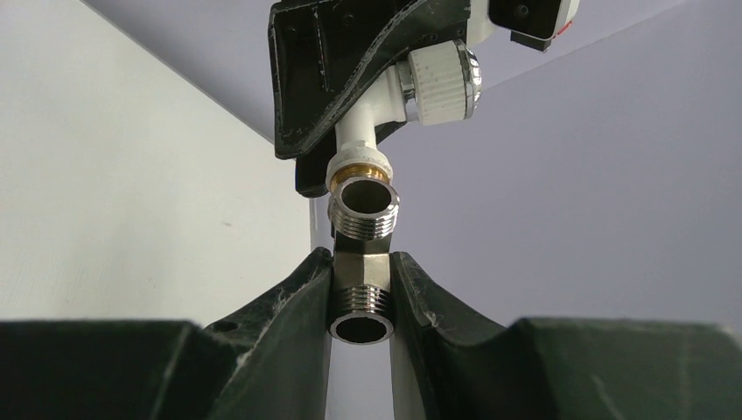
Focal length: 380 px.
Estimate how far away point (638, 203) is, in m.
0.639
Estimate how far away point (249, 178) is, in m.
0.827
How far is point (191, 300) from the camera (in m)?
0.597
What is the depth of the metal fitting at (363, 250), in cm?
12.1
